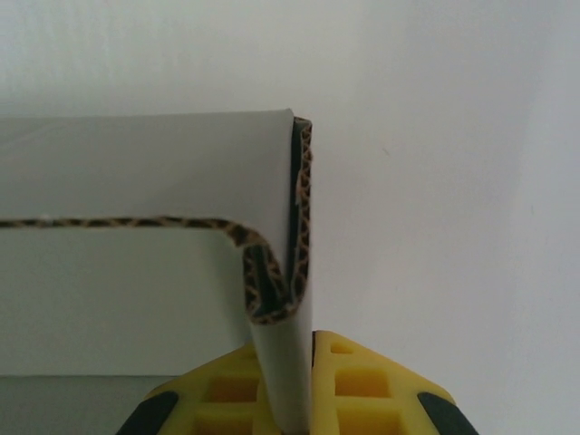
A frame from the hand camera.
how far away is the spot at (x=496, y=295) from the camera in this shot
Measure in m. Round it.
About 0.21 m from the camera.
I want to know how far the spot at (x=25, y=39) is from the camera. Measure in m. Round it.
The depth is 0.10 m.
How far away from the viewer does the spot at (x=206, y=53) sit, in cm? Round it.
11 cm.
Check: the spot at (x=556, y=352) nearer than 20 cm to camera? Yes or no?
No
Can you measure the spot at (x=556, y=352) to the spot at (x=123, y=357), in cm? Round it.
Just about 28 cm.
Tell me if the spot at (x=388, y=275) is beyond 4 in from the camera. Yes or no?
Yes
